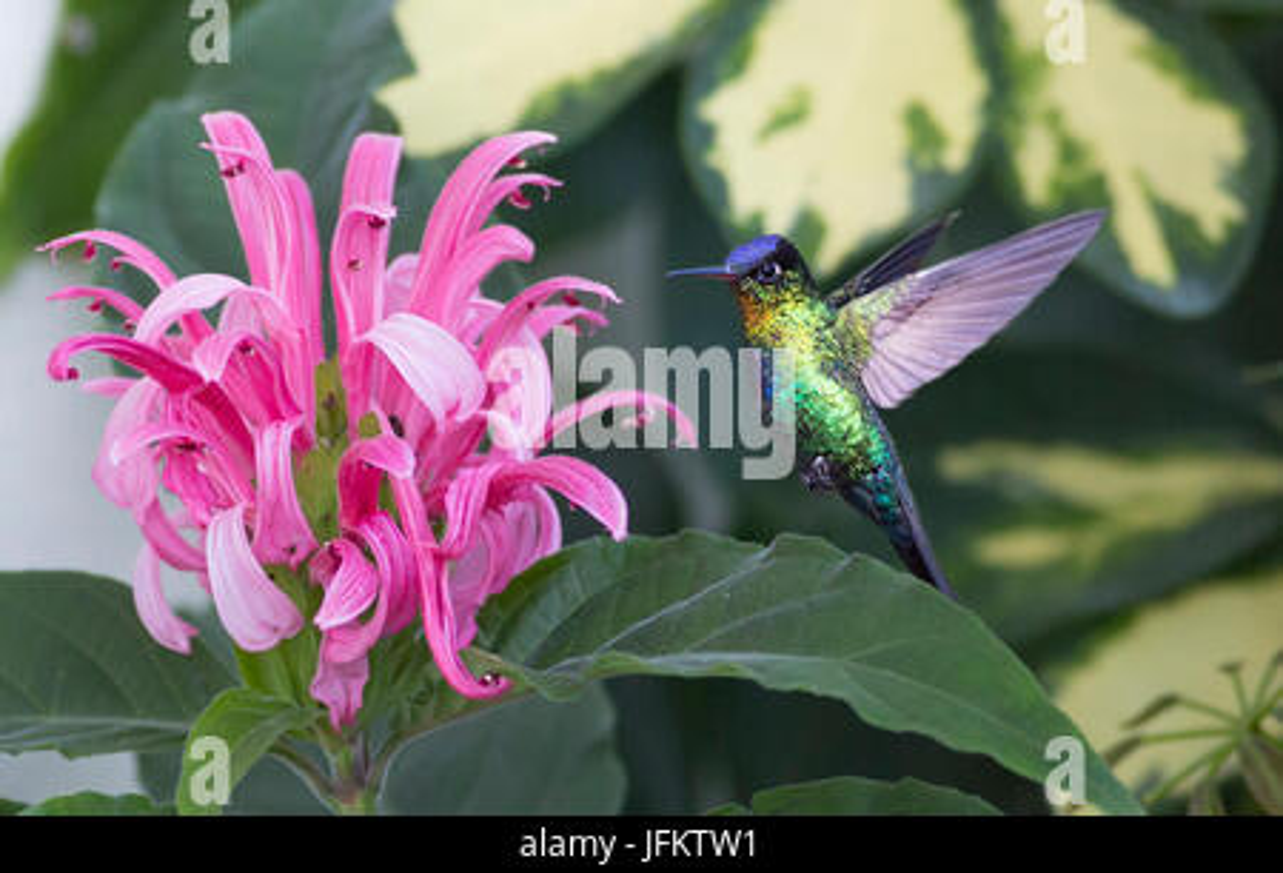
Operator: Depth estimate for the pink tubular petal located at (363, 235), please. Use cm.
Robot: 52 cm from the camera.
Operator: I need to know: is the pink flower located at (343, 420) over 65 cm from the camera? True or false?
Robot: False
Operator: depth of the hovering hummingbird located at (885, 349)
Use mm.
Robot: I'd say 539 mm.
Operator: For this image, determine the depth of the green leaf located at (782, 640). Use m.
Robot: About 0.49 m.
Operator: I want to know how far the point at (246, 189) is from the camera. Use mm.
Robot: Its depth is about 519 mm.
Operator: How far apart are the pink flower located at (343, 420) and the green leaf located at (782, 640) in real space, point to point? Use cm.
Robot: They're about 11 cm apart.
